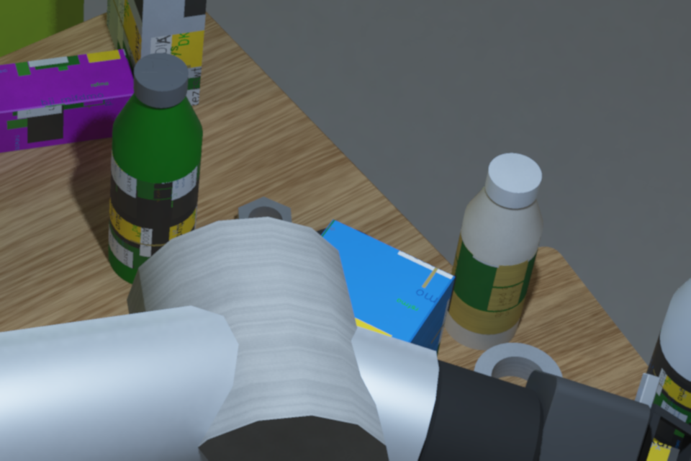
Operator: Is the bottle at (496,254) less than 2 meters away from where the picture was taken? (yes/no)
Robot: yes
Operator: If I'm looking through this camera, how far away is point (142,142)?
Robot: 1.23 meters
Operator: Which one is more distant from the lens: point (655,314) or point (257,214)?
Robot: point (655,314)
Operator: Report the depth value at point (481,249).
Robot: 1.24 meters
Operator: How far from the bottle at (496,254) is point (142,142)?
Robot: 0.21 meters
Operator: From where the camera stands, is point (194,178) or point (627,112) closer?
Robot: point (194,178)
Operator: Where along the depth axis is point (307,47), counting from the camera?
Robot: 2.59 meters
